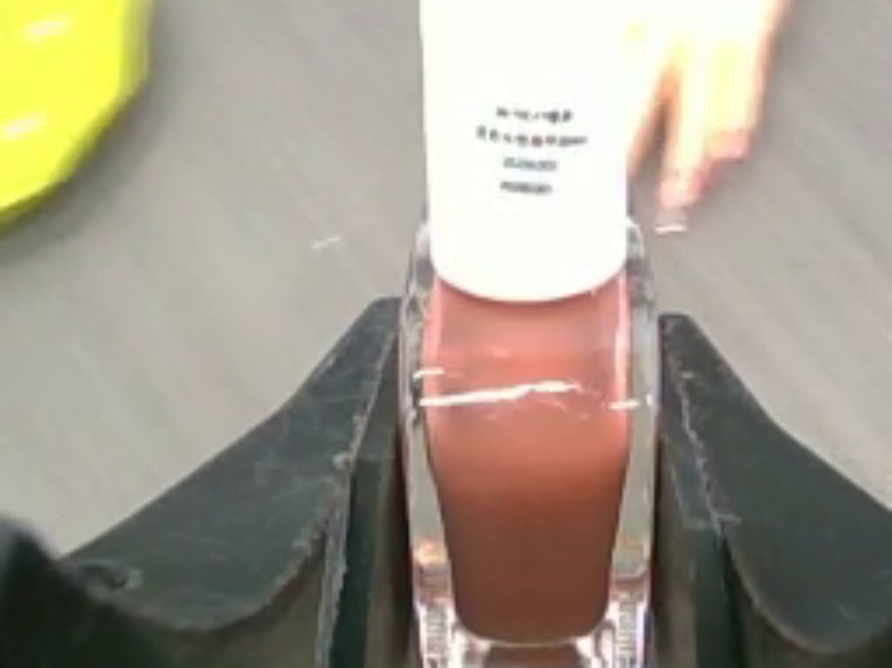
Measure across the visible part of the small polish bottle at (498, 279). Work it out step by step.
Actual span ~ 2.0 cm
Opposite edges: (411, 279), (648, 279)
Span in pixels = 648 - 411 = 237 px
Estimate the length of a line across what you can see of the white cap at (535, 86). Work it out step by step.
Actual span ~ 1.5 cm
Opposite edges: (425, 91), (624, 82)
Span in pixels = sqrt((624 - 425)**2 + (91 - 82)**2) = 199 px
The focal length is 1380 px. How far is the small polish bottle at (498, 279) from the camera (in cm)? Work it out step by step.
Depth = focal length * actual span / span in pixels = 1380 * 2.0 / 237 = 11.6 cm
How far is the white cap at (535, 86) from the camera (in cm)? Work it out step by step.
Depth = focal length * actual span / span in pixels = 1380 * 1.5 / 199 = 10.4 cm
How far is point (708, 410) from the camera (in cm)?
11.0
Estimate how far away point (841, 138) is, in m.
0.545
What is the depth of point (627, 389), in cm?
10.8
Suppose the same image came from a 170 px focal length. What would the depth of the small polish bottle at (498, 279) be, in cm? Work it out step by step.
Depth = focal length * actual span / span in pixels = 170 * 2.0 / 237 = 1.4 cm
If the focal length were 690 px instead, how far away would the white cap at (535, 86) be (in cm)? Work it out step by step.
Depth = focal length * actual span / span in pixels = 690 * 1.5 / 199 = 5.2 cm
